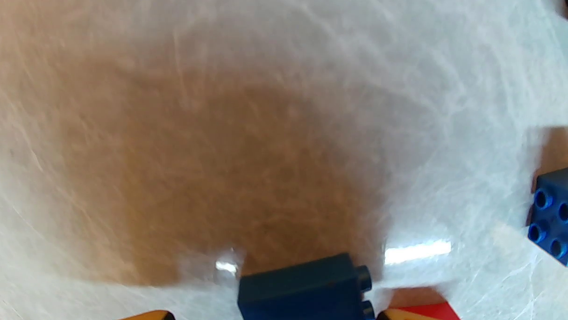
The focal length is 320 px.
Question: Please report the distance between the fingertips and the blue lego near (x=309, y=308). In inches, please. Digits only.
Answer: 0.7

